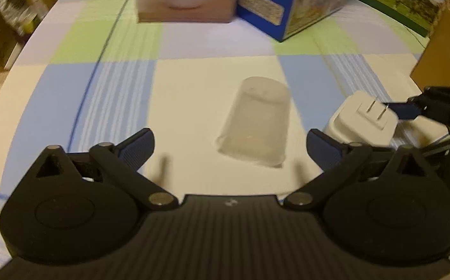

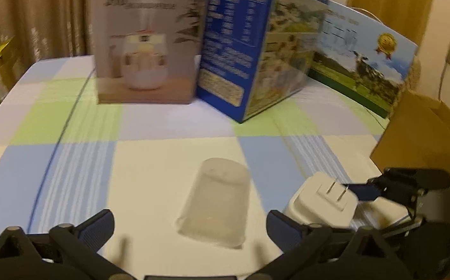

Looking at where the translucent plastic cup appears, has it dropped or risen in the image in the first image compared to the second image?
Risen.
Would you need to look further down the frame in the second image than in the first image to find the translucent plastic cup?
Yes.
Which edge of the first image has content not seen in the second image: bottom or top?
Bottom.
